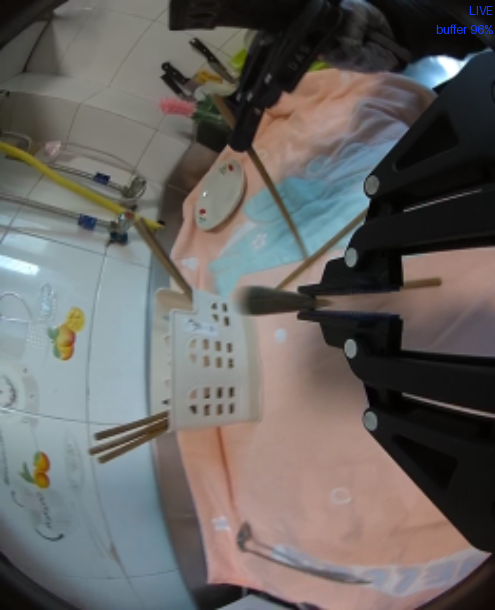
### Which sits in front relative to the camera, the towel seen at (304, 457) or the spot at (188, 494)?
towel seen at (304, 457)

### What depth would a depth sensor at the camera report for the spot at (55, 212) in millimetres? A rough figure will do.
328

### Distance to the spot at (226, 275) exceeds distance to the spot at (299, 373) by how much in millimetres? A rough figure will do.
173

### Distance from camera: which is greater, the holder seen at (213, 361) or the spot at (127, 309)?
spot at (127, 309)

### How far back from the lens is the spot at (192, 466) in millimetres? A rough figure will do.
317

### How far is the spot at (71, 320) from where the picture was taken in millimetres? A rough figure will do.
327

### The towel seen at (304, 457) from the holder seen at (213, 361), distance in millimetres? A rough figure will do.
172

